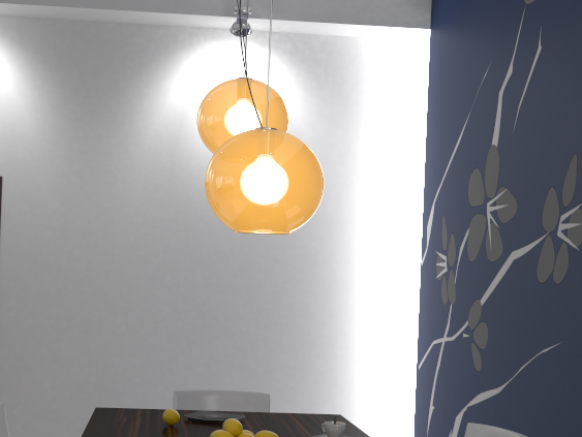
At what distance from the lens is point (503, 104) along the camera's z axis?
512 cm

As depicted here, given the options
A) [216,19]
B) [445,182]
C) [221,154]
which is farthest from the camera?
[216,19]

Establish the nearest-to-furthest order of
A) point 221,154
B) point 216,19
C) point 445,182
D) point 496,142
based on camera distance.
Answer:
point 221,154 < point 496,142 < point 445,182 < point 216,19

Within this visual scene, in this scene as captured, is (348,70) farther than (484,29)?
Yes

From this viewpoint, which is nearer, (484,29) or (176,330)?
(484,29)

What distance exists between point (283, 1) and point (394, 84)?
1033 mm

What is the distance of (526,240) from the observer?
468 centimetres

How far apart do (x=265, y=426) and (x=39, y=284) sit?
10.4 feet

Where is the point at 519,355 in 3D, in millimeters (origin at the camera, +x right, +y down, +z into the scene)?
(1147, 695, 4670)

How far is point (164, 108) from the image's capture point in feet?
21.7

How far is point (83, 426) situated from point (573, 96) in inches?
158

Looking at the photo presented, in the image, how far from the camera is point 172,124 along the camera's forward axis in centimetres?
661

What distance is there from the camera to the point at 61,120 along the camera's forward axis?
6.50m

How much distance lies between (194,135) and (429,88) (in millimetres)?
1681

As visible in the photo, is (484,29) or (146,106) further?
(146,106)

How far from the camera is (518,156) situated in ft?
16.0

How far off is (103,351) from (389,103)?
2.75m

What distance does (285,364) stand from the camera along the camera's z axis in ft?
21.7

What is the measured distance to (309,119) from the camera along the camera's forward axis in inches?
266

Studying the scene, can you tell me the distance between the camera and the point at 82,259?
646 centimetres

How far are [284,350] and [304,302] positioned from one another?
381mm

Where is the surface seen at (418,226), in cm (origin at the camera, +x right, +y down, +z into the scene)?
(93, 7, 682)

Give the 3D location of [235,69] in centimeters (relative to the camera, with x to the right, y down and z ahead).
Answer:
(-41, -107, 671)
